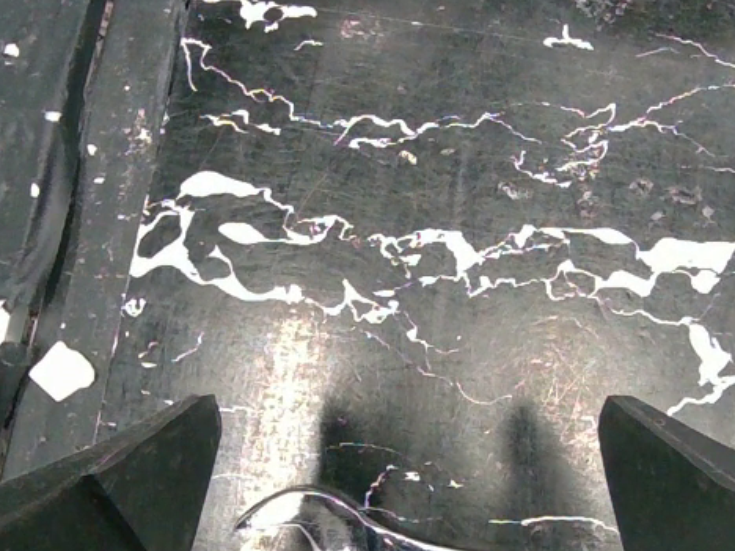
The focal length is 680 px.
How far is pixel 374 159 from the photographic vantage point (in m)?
0.231

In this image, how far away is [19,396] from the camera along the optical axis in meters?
0.238

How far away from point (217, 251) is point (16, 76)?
100mm

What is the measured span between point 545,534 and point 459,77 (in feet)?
0.498

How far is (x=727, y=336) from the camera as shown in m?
0.207

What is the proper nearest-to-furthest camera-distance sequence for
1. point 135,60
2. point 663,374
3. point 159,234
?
point 663,374, point 159,234, point 135,60

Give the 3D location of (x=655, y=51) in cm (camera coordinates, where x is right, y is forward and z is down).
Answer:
(9.7, 22.7, -7.6)

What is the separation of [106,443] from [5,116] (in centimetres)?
18.1

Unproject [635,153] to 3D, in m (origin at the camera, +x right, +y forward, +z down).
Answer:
(0.089, 0.222, -0.040)

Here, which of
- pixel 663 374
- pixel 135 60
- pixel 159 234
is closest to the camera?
pixel 663 374

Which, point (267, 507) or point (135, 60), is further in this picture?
point (135, 60)

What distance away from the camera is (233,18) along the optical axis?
24.6 centimetres

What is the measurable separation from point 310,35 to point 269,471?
0.148 meters

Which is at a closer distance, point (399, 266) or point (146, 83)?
point (399, 266)

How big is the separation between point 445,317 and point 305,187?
6.4 cm

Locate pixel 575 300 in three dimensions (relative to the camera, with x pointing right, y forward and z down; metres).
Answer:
(0.067, 0.214, 0.008)

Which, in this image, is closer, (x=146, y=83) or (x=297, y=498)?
(x=297, y=498)

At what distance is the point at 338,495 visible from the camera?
8.28 inches

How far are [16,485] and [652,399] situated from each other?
17.7 centimetres

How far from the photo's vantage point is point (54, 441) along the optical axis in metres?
0.235

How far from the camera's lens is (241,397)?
220 millimetres

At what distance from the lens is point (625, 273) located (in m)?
0.214

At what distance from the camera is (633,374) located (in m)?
0.208
